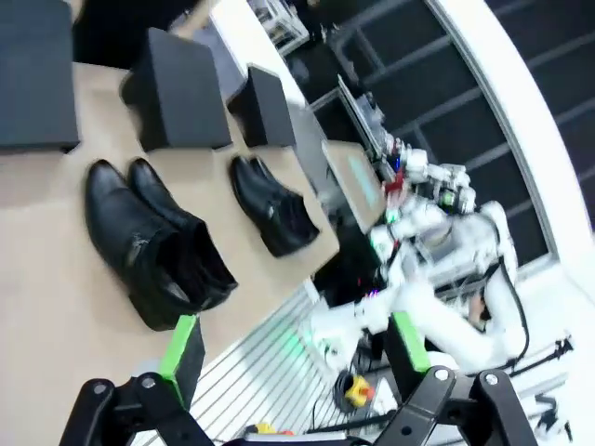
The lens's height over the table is 41.1cm.
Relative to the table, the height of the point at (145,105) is 3.9cm.
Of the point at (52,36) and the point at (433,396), the point at (433,396) is higher.
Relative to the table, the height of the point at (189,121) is 7.0cm.
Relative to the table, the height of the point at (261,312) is 0.0cm.
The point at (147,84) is 6.4cm above the table.
